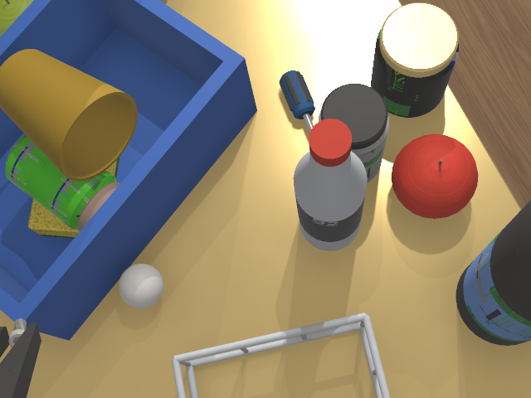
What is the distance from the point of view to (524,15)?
1575mm

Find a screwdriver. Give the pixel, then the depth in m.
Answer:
(298, 96), 0.747 m

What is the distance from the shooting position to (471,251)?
2.338 feet

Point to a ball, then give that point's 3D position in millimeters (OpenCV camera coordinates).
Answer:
(141, 285), at (-116, 81, 687)

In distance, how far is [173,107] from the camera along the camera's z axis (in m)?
0.778

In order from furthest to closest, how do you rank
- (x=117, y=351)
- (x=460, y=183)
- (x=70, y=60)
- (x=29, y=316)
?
(x=70, y=60) > (x=117, y=351) > (x=460, y=183) > (x=29, y=316)

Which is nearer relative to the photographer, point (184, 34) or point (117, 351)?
point (184, 34)

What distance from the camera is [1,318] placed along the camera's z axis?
28.84 inches

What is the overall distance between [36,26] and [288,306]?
1.178ft

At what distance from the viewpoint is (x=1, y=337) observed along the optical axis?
0.482m

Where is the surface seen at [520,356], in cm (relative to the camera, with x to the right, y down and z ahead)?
(23.6, 14.6, 68.2)

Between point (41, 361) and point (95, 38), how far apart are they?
341mm

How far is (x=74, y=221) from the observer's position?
2.194 feet

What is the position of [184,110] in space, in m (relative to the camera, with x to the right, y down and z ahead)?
(-0.071, -0.078, 0.648)

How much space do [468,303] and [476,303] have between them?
0.030 m

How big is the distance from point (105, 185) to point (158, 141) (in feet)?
0.231

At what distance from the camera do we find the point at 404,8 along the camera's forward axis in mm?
674

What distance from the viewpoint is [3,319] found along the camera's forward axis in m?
0.732

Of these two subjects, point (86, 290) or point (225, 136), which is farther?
point (225, 136)
